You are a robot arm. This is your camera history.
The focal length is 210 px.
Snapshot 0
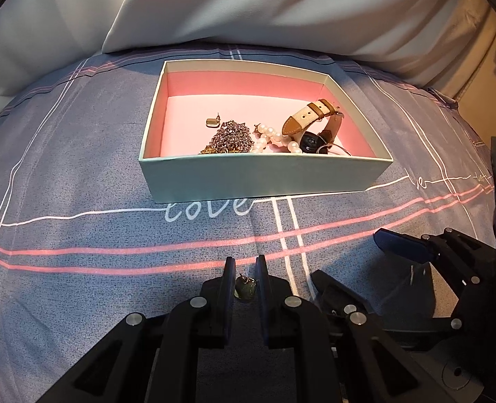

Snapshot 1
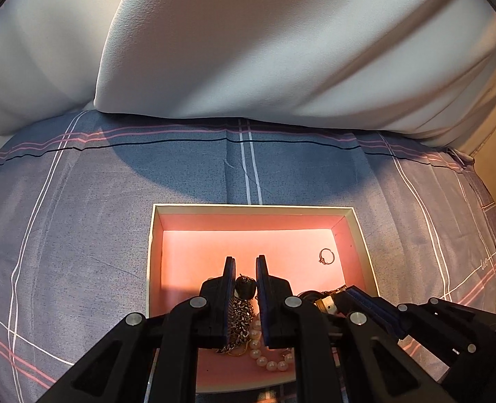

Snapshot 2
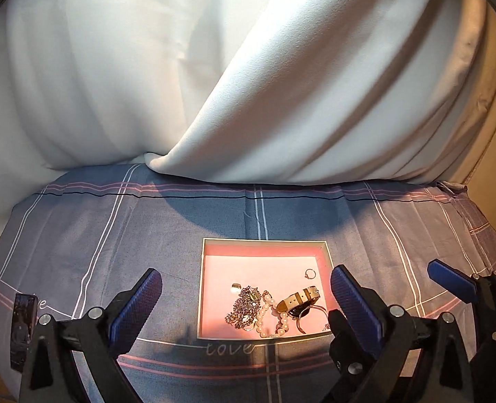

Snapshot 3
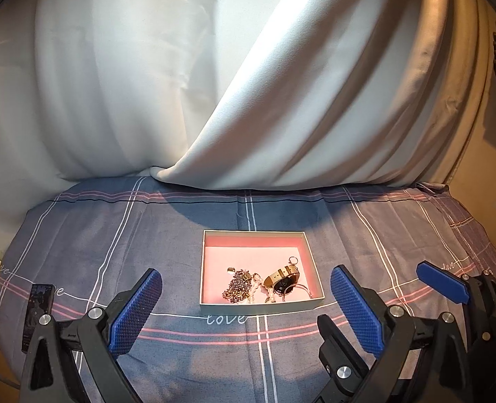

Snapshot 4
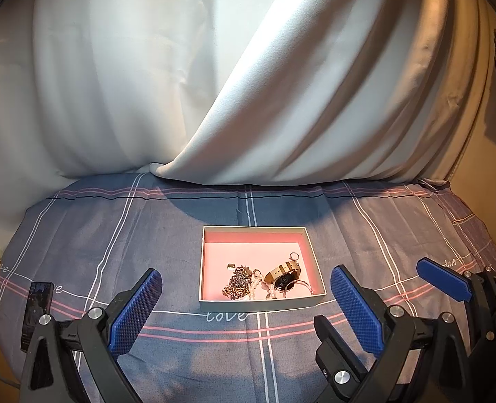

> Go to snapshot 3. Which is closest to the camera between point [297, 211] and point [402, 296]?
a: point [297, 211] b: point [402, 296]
b
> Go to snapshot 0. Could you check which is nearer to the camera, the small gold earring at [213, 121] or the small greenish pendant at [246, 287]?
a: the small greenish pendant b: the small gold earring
a
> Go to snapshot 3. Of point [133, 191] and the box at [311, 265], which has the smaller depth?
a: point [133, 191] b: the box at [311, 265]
b
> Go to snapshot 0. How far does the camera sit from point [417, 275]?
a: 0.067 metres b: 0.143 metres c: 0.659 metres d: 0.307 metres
b
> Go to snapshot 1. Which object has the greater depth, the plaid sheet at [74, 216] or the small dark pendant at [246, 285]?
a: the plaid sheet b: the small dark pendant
a
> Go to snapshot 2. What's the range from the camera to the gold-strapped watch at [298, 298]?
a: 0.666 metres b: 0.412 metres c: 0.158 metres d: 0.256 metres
d
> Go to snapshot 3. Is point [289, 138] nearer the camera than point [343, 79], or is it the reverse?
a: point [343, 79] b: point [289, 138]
a
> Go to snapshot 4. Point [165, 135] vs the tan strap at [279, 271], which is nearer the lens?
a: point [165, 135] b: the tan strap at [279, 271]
b
